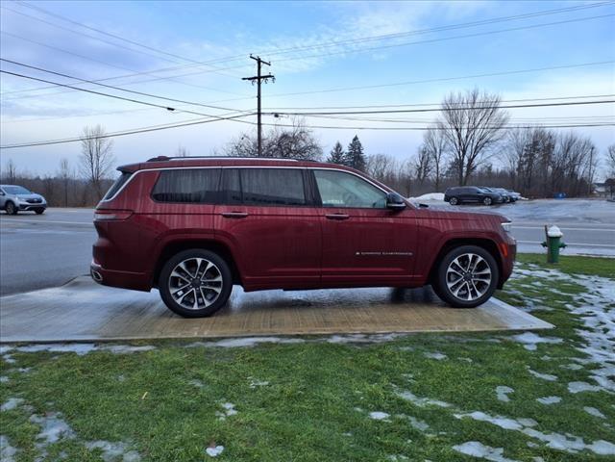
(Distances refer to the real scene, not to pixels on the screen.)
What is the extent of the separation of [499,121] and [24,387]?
259ft

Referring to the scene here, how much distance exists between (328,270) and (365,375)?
1978 millimetres

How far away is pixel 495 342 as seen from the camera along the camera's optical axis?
4695mm

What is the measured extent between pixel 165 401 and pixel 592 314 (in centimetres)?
491

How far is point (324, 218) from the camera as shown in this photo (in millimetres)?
5613

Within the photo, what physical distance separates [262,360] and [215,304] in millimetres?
1585

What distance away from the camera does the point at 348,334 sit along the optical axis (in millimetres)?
4902

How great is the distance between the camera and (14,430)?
303 cm

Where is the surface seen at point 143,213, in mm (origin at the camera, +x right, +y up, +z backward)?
(-1830, 199, -5445)

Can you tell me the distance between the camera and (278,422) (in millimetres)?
3070

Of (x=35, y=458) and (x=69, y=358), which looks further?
(x=69, y=358)

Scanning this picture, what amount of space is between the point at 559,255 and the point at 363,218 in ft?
25.0

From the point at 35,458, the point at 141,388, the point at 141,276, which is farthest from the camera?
the point at 141,276

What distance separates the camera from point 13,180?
56000mm

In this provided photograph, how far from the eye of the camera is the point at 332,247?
5.64m

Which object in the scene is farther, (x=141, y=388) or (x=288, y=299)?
(x=288, y=299)

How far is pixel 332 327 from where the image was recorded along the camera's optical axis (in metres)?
5.11

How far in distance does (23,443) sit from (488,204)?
1882 inches

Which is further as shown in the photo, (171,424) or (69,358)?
(69,358)

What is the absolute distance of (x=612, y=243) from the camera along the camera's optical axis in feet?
51.2

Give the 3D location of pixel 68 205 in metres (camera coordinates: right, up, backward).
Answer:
(-24.56, 2.62, -50.16)

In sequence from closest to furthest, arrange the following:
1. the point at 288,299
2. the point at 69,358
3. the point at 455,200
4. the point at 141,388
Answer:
the point at 141,388 < the point at 69,358 < the point at 288,299 < the point at 455,200

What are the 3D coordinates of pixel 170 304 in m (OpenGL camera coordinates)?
(-1.54, -0.83, -5.50)
